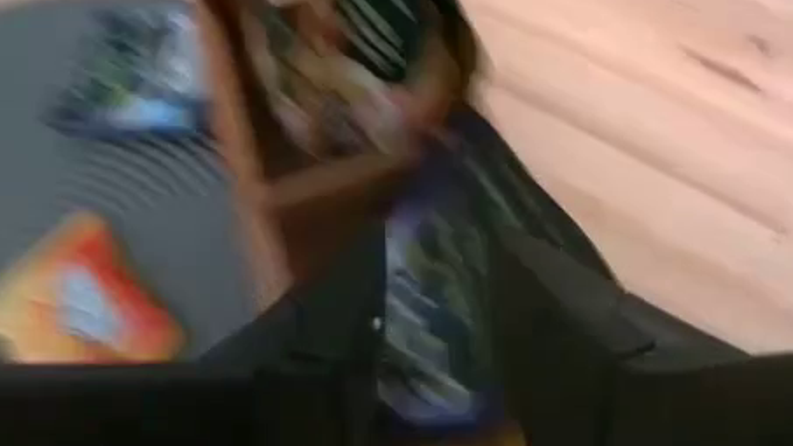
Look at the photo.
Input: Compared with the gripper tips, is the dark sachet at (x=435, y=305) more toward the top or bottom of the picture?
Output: bottom
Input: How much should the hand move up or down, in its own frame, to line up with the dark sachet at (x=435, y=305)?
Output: down by 2.2 cm
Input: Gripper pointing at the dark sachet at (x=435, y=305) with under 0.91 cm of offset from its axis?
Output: no
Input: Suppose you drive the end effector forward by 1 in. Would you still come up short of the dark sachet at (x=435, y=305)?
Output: no
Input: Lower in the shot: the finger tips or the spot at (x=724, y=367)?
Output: the spot at (x=724, y=367)
